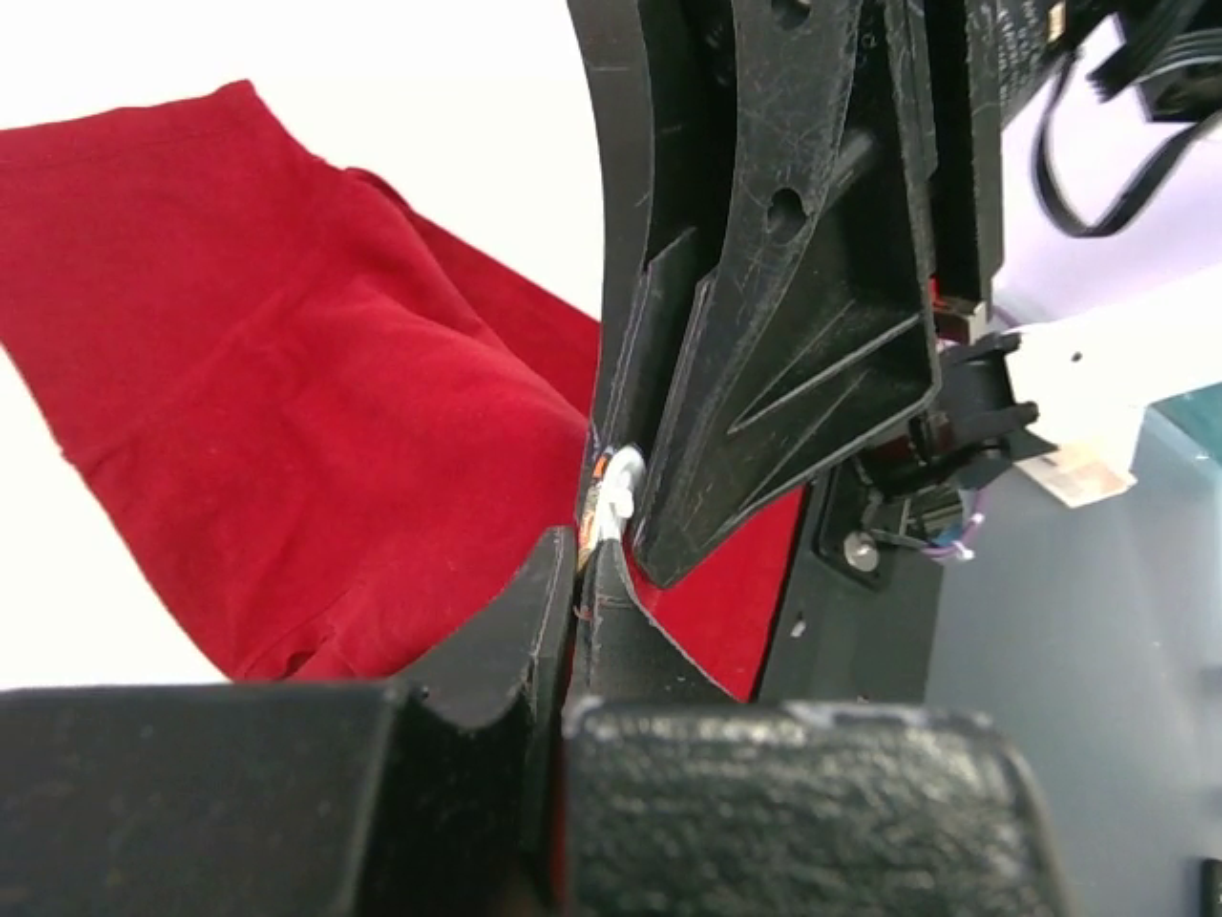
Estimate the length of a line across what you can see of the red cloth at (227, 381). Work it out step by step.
Real size ≈ 24.7 cm
Endpoints: (87, 482), (440, 230)
Size in pixels = sqrt((440 - 87)^2 + (482 - 230)^2) = 434 px
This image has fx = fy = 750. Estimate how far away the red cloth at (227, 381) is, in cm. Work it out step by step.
Distance = focal length * real size / size in pixels = 750 * 24.7 / 434 = 42.7 cm
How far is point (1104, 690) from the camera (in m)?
0.636
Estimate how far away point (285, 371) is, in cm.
40.9
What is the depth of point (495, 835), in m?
0.058
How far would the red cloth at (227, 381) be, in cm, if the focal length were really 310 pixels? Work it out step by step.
Distance = focal length * real size / size in pixels = 310 * 24.7 / 434 = 17.6 cm
